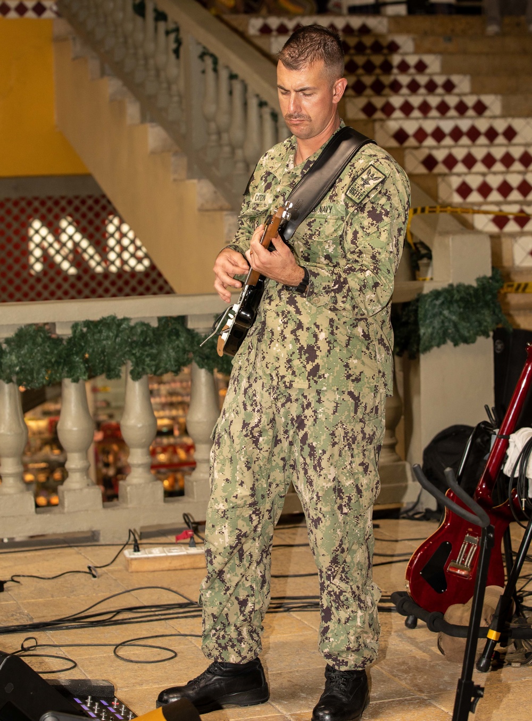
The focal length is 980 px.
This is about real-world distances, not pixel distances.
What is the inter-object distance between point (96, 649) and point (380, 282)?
5.19ft

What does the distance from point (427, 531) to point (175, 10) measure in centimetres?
391

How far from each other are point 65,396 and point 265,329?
2.10 m

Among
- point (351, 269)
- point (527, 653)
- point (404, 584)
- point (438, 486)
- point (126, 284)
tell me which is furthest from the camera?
point (126, 284)

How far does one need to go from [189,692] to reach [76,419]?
79.0 inches

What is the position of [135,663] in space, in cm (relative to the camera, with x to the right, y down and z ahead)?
(-40, 93, 301)

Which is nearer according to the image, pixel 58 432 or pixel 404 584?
pixel 404 584

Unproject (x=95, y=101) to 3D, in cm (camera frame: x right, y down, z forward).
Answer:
(-137, -208, 788)

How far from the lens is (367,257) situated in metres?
2.36

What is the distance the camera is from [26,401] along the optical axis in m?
9.77

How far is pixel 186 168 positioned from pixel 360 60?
2.68 metres

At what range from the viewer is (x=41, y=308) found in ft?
14.0

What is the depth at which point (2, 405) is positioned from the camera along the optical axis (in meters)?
4.34

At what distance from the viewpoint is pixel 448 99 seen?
828 cm

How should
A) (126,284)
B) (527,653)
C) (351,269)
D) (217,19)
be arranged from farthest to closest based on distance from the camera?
(126,284) → (217,19) → (527,653) → (351,269)

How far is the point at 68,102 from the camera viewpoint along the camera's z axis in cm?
837

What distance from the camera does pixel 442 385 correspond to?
4.77 metres

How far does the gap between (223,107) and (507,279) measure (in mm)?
2229

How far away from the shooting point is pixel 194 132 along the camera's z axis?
6.47m

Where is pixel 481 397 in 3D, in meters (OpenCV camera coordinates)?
(1.06, 0.18, 4.80)

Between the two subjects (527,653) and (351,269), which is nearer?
(351,269)

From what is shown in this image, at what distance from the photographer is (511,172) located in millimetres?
7742

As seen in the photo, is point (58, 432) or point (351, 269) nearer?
point (351, 269)
